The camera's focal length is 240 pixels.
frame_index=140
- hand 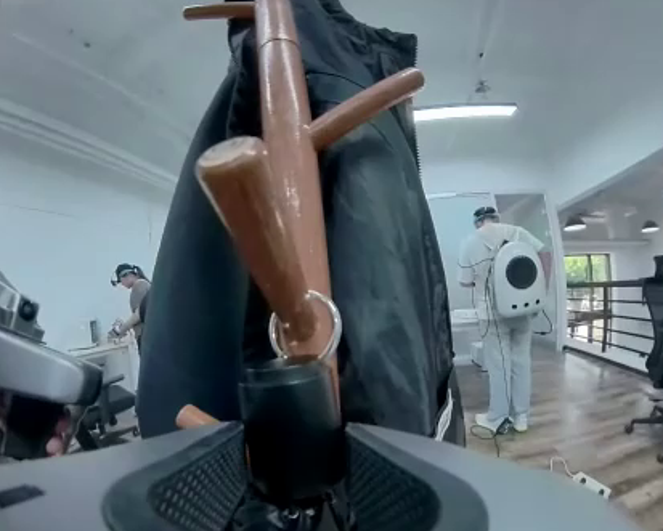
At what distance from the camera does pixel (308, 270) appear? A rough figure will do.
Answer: 124 mm
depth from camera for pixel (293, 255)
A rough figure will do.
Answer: 80 mm
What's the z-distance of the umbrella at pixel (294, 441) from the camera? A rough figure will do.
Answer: 77 mm
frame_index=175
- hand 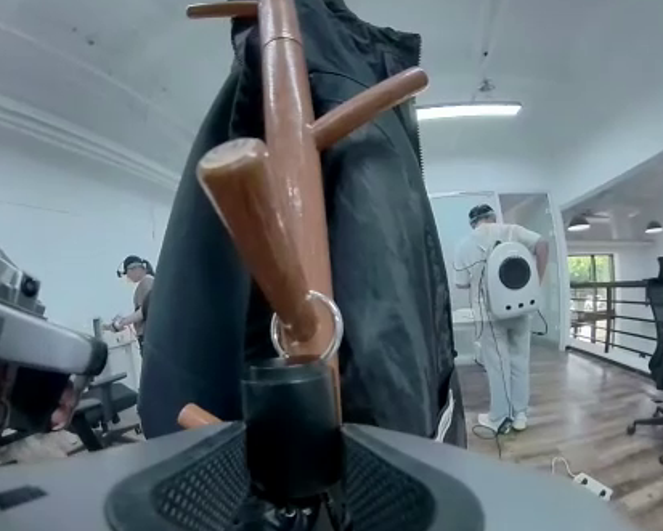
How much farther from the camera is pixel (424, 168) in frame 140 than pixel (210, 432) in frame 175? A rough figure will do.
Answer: 3619 mm
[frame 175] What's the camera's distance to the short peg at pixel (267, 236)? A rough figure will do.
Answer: 68 mm
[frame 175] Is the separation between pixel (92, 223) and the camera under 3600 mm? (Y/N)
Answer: Y
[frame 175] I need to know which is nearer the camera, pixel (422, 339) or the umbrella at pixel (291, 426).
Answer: the umbrella at pixel (291, 426)
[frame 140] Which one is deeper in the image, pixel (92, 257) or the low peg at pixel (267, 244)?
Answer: pixel (92, 257)
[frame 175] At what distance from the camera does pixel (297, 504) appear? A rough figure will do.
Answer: 74 mm
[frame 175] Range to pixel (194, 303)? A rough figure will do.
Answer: 195 mm
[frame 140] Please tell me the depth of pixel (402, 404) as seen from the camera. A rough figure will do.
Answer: 124 mm
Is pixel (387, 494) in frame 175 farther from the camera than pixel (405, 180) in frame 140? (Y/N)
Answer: N
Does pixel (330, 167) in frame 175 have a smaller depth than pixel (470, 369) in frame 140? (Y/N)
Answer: Y
